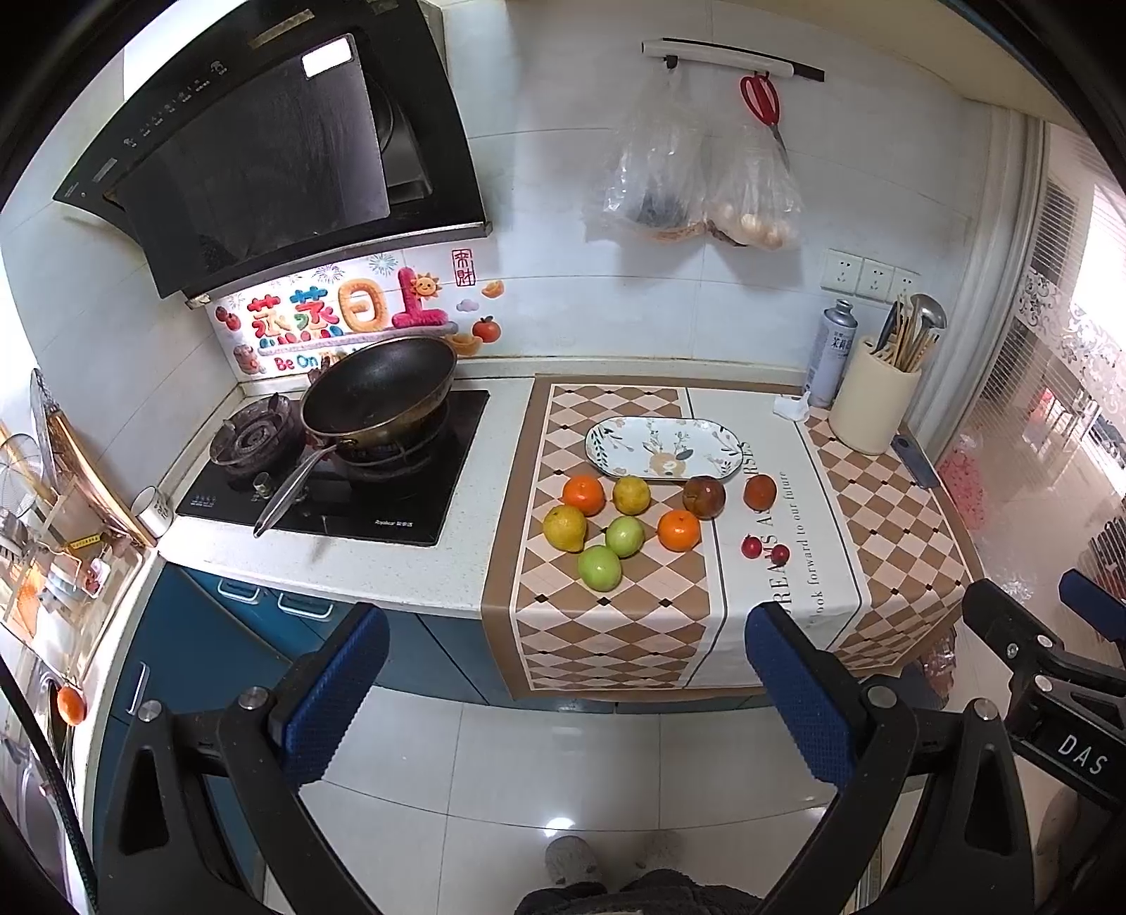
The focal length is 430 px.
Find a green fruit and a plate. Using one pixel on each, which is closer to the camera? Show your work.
Green fruit: at (599, 566), depth ≈ 54.7 cm
Plate: at (623, 446), depth ≈ 75.2 cm
Depths: 54.7 < 75.2
Closer: green fruit
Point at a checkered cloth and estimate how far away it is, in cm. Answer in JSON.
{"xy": [913, 564], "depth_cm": 53.9}
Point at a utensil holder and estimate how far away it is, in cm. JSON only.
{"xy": [873, 398], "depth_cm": 64.7}
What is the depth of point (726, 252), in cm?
69.8
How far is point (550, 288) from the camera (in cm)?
79.4
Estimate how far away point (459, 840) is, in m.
0.847
